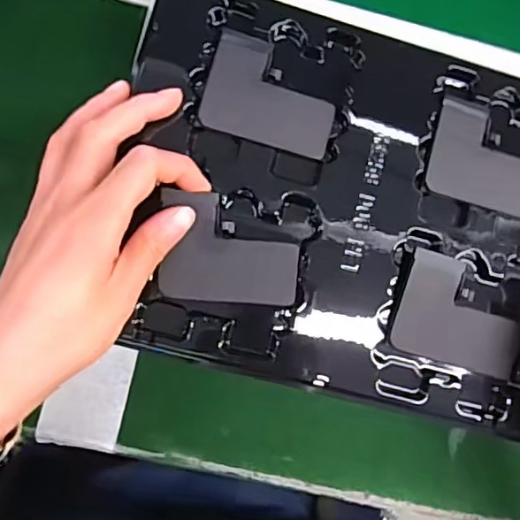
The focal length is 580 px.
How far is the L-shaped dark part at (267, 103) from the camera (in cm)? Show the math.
Endpoints: (207, 75), (334, 114)
Actual size: about 7.8 cm
Size in the image = sqrt((334 - 207)^2 + (114 - 75)^2) = 133 px
Depth = focal length * actual size / size in the image = 580 * 7.8 / 133 = 34.0 cm
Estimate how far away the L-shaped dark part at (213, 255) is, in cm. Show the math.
Endpoints: (158, 268), (299, 268)
Actual size: about 7.8 cm
Size in the image = 299 - 158 = 141 px
Depth = focal length * actual size / size in the image = 580 * 7.8 / 141 = 32.1 cm
